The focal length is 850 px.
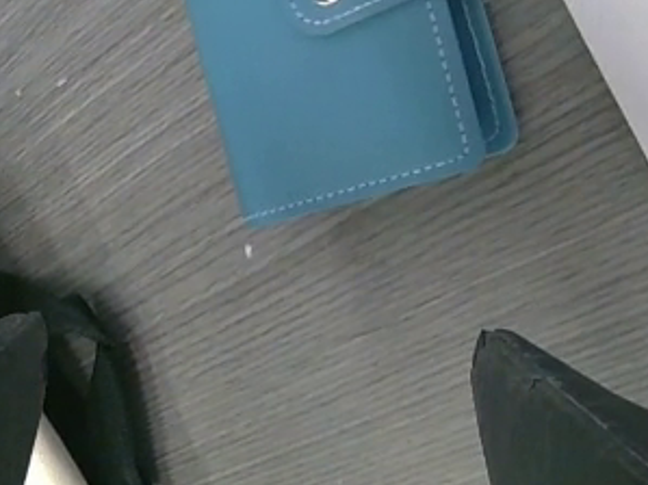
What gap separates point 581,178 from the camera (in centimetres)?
20.5

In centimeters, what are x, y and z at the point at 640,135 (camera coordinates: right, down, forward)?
(7.1, -2.4, 19.5)

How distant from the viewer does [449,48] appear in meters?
0.20

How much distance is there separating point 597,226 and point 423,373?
6.1 cm

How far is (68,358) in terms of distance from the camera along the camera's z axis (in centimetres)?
28.4

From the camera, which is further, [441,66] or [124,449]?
[124,449]

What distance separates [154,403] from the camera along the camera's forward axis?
0.915 feet

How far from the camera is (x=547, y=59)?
205 millimetres

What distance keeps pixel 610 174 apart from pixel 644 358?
44 mm

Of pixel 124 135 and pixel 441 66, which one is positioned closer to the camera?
pixel 441 66

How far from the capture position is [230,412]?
26.4cm

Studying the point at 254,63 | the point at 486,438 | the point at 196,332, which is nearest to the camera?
the point at 486,438

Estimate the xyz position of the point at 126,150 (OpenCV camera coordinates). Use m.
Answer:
(-0.064, -0.030, 0.270)

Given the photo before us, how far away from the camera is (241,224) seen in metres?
0.25

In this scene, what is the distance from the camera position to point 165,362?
27.4 centimetres

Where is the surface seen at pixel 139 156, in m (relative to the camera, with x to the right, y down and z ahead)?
(-0.059, -0.027, 0.268)

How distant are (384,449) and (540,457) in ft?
0.42

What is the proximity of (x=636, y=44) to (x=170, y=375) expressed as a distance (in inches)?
6.66

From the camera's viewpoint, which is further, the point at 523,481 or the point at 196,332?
the point at 196,332

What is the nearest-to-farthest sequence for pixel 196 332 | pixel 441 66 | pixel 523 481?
1. pixel 523 481
2. pixel 441 66
3. pixel 196 332

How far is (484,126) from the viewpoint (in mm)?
205

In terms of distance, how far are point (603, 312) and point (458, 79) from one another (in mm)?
66
